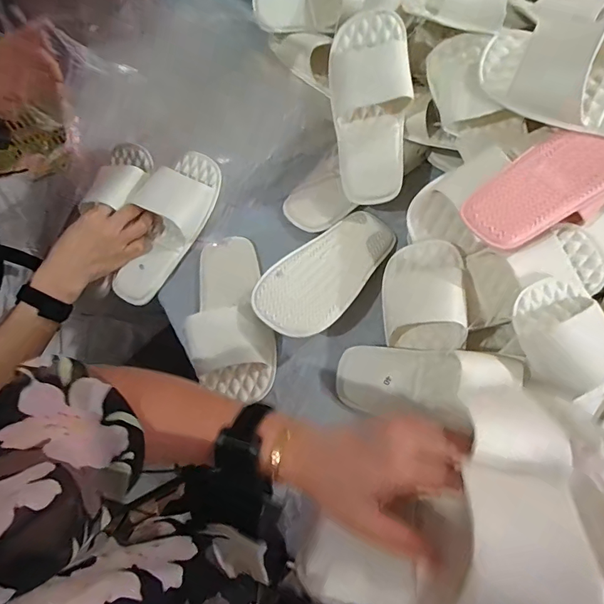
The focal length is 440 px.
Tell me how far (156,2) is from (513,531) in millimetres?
904

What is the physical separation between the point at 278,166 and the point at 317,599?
0.541m

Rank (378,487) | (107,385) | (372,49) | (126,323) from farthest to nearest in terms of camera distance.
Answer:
(126,323), (372,49), (107,385), (378,487)

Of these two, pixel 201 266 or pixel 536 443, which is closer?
pixel 536 443

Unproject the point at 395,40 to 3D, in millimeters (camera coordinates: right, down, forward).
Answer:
(121, -339, 564)

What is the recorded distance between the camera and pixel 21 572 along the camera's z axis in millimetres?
224

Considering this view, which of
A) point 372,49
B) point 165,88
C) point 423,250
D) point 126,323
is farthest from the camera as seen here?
point 126,323

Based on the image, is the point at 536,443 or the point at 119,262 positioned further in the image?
the point at 119,262

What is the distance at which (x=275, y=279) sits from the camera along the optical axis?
0.525m

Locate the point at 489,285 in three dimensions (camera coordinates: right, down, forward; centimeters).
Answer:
(21.6, -1.9, 50.2)

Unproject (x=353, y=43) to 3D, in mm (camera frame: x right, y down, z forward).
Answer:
(67, -340, 573)

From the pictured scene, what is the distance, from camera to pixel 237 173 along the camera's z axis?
641 millimetres

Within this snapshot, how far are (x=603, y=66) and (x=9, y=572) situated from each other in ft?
2.334

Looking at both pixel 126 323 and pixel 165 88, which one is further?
pixel 126 323

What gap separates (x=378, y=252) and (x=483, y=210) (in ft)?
0.487

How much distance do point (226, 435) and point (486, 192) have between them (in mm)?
371

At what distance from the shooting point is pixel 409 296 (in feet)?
1.669

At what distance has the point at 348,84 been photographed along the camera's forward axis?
590 mm

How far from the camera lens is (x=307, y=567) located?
315mm

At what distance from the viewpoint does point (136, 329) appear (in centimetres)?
80.8

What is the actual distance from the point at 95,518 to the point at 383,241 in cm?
45.3

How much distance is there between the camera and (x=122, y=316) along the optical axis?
76.9cm

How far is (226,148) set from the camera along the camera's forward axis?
2.150ft
